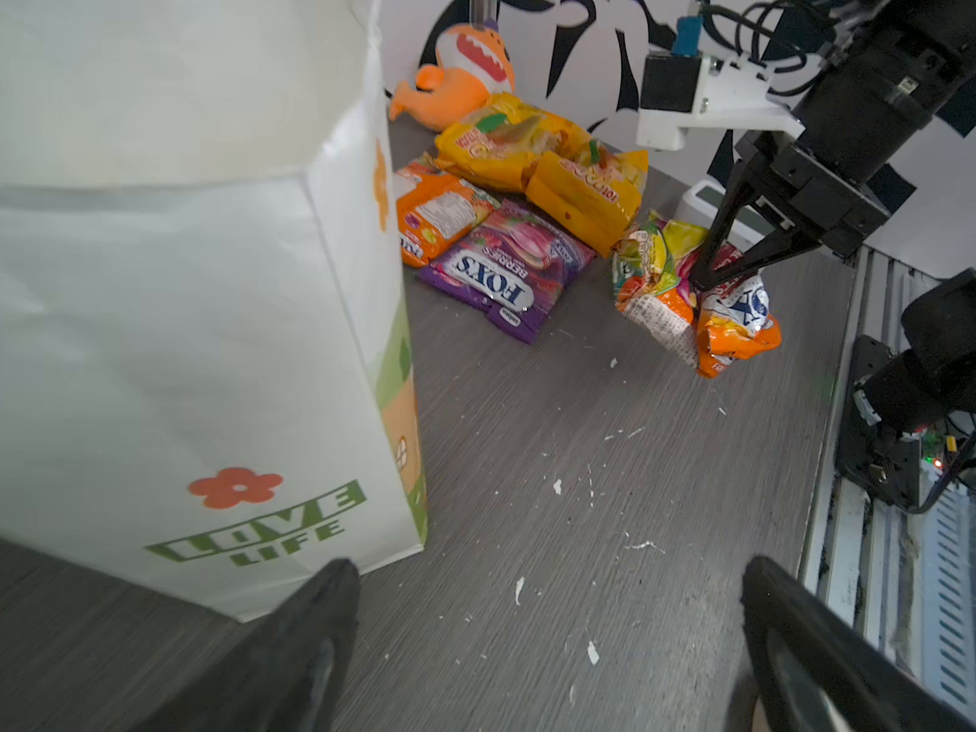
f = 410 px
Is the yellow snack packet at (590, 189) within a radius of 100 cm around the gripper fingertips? yes
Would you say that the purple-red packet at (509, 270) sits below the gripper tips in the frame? no
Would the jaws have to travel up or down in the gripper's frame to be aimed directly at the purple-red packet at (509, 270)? down
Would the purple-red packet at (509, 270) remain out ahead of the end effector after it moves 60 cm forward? no
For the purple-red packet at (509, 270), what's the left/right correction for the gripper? left by 0.033 m
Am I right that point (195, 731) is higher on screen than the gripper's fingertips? no
